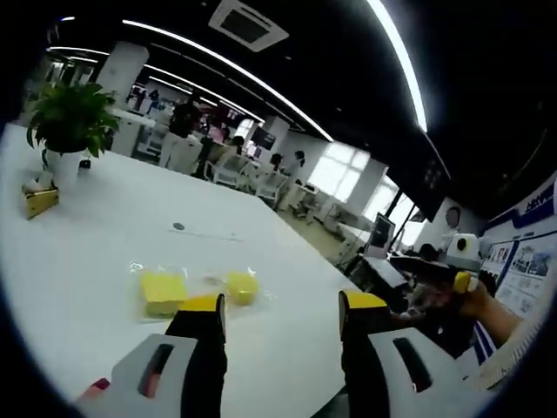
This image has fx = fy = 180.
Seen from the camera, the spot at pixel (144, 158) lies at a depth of 2.4 m.
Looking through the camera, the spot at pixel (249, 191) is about 3.3 m away.
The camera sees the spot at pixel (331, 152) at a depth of 5.8 m.
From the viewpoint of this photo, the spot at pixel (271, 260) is 0.6 m away.
